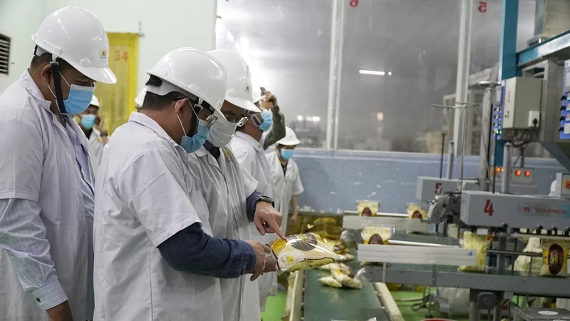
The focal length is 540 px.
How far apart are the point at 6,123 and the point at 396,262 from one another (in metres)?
2.23

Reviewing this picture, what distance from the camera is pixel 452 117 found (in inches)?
260

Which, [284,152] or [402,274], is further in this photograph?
[284,152]

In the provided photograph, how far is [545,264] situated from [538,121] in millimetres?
992

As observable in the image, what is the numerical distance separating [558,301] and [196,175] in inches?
146

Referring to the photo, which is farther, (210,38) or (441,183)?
(210,38)

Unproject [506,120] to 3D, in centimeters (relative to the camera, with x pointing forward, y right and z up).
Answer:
(378, 156, 28)

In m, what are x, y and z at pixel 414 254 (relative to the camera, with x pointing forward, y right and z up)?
(3.16, 0.76, -0.55)

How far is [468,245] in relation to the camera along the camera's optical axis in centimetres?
340

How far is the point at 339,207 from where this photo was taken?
6523 millimetres

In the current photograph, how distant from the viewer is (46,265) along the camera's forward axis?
5.32 feet

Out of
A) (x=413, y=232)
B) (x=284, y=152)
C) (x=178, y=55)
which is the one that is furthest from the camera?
(x=284, y=152)

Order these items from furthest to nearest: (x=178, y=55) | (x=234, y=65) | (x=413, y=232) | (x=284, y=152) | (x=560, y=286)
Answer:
1. (x=284, y=152)
2. (x=413, y=232)
3. (x=560, y=286)
4. (x=234, y=65)
5. (x=178, y=55)

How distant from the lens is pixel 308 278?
4.29 m

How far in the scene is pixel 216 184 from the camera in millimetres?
1733

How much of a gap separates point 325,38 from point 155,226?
218 inches

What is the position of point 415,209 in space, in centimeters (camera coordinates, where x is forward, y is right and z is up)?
(506, 123, -46)

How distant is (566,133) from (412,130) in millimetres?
3287

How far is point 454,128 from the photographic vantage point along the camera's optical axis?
658cm

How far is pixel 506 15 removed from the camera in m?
4.20

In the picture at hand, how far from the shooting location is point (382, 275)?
10.4 feet

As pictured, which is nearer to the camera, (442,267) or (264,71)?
(442,267)

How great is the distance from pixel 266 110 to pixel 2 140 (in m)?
2.20
